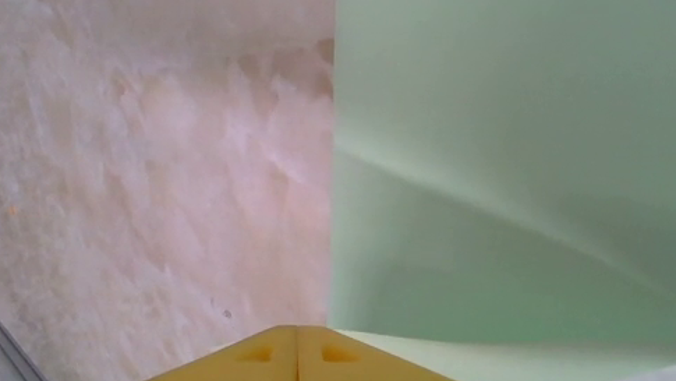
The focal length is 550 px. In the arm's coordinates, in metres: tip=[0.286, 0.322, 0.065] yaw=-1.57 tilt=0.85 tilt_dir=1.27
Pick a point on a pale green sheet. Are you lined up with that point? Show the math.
Pale green sheet: pixel (540, 69)
Spot straight below the gripper: (465, 261)
Gap right in the image ~ 0.014 m
Gap up in the image ~ 0.045 m
Image right, in the arm's axes = (cos(yaw), sin(yaw)) = (cos(-1.57), sin(-1.57)) = (0.001, -1.000)
Image up, in the arm's axes = (-sin(yaw), cos(yaw)) = (1.000, 0.001)
Move = gap right * image right + gap up * image up = 0.014 * (0.001, -1.000) + 0.045 * (1.000, 0.001) = (0.045, -0.014) m
Goal = tip + move = (0.286, 0.322) + (0.045, -0.014) = (0.331, 0.308) m
Length of the move = sqrt(0.045**2 + (-0.014)**2) = 0.047 m
Lined up (within 0.02 m)? 0.047 >= 0.02, so no
